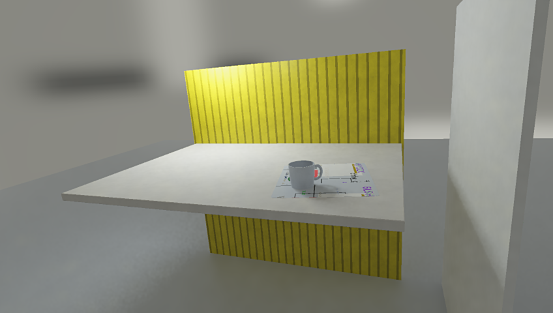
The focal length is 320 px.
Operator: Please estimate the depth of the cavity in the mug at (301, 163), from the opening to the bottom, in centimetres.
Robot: 7.0
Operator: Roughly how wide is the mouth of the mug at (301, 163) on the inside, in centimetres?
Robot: 8.3
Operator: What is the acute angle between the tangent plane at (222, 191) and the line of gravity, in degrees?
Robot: 90
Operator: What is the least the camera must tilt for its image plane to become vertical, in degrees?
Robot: 14
